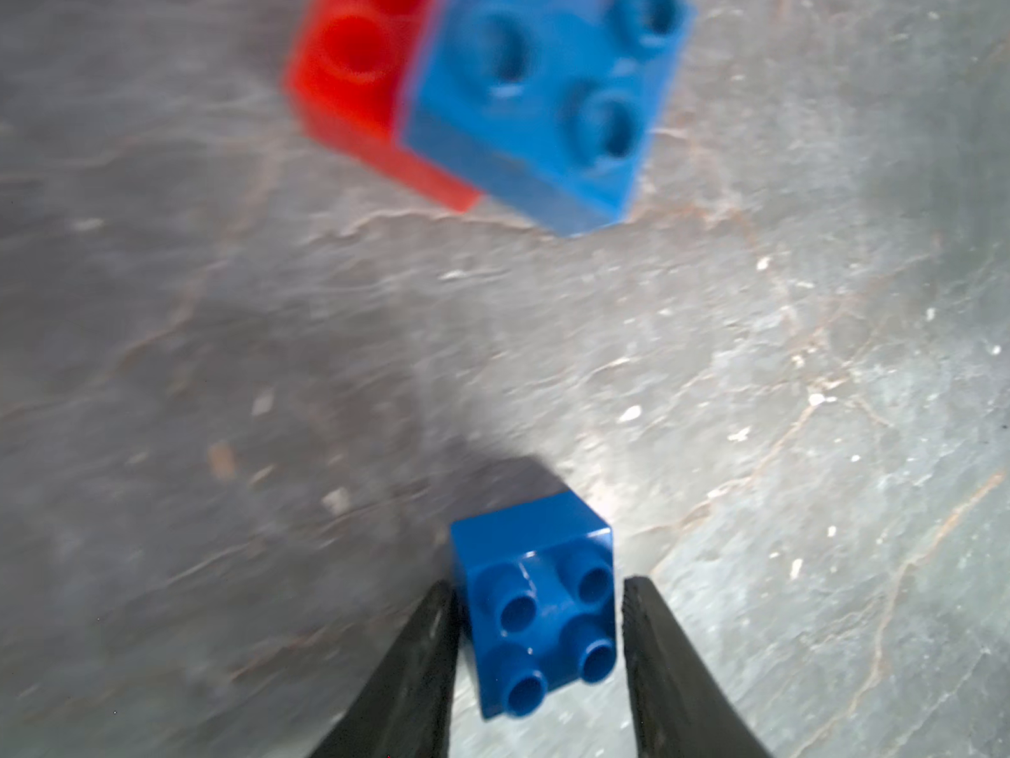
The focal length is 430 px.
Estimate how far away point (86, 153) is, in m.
0.07
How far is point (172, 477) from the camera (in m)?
0.08
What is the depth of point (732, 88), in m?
0.11
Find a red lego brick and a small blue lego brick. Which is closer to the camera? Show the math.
Red lego brick: pixel (356, 48), depth ≈ 6.1 cm
Small blue lego brick: pixel (534, 552), depth ≈ 8.5 cm
Compare the depths: 6.1 < 8.5
Answer: red lego brick
